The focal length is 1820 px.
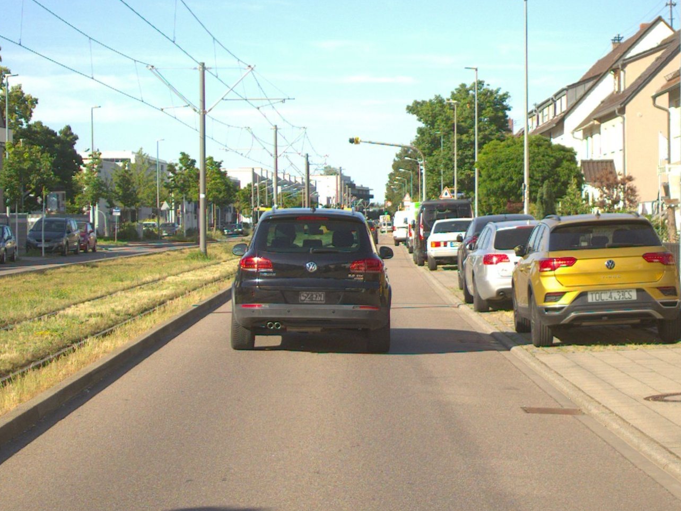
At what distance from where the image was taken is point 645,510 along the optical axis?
389 inches

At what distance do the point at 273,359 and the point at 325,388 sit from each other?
3.19m

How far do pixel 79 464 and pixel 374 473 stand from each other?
1.81 meters

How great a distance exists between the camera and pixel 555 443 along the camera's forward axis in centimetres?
1277

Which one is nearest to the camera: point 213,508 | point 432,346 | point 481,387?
point 213,508

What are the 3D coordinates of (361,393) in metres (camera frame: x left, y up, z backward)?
(-0.19, -1.22, -16.09)

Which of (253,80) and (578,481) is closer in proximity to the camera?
(578,481)

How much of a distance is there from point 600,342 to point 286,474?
460 inches

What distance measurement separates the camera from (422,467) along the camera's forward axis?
11449mm

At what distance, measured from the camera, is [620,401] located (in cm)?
1543

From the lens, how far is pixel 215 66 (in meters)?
66.1

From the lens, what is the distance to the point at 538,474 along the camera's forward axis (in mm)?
11156

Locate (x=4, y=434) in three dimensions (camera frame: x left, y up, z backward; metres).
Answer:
(2.16, -1.14, -11.68)

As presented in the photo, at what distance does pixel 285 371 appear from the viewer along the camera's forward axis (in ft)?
59.9

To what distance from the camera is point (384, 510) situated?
973 centimetres

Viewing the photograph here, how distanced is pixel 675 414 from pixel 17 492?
608 cm

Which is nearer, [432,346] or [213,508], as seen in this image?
[213,508]

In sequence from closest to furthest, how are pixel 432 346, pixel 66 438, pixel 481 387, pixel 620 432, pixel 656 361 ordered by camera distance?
pixel 66 438
pixel 620 432
pixel 481 387
pixel 656 361
pixel 432 346

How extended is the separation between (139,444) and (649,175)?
206 ft

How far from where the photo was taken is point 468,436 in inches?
513

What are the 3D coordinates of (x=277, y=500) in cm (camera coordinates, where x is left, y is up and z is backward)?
(35, -133, -992)

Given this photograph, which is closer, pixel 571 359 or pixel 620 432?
pixel 620 432

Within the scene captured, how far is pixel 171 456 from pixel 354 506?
2.16 m
